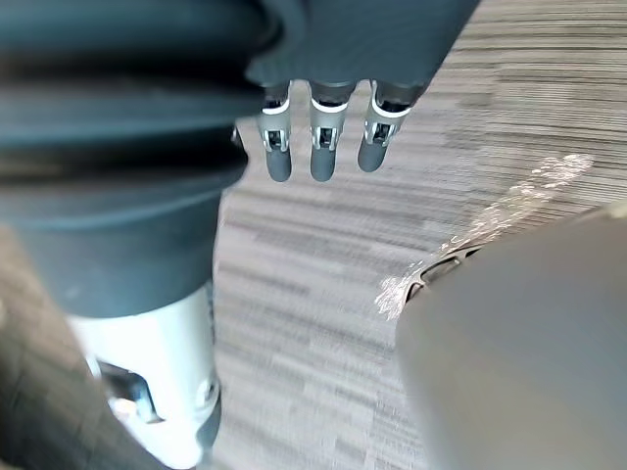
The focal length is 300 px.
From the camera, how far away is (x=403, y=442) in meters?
0.635

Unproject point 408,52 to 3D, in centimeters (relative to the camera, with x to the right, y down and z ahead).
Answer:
(2.3, -4.4, 6.6)

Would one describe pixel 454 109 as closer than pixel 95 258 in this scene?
No

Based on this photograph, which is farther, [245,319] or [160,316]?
[245,319]

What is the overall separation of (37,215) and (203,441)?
0.090 meters

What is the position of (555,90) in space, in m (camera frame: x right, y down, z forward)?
(0.557, -0.349, 0.651)

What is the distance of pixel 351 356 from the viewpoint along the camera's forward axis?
2.266 ft

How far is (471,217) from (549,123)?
10.34 inches

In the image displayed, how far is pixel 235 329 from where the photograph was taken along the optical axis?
2.556 ft

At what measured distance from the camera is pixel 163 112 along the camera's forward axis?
4.8cm

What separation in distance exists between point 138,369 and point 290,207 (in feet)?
2.331

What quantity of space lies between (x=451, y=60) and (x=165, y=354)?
35.54 inches

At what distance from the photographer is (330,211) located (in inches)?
29.32

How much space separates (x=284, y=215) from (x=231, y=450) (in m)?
0.606

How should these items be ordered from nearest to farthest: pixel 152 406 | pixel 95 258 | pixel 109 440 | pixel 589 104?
pixel 95 258 → pixel 152 406 → pixel 589 104 → pixel 109 440

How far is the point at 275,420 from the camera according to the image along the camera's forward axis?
713 mm

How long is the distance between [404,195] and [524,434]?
60.2 cm

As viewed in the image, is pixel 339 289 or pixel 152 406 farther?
pixel 339 289

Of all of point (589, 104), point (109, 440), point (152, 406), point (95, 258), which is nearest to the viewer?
point (95, 258)

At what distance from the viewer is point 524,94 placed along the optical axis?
0.671 meters

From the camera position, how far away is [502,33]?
703 millimetres

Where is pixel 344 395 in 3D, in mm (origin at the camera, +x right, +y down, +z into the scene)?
(90, 344, 686)

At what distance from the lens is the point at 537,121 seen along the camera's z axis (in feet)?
2.153
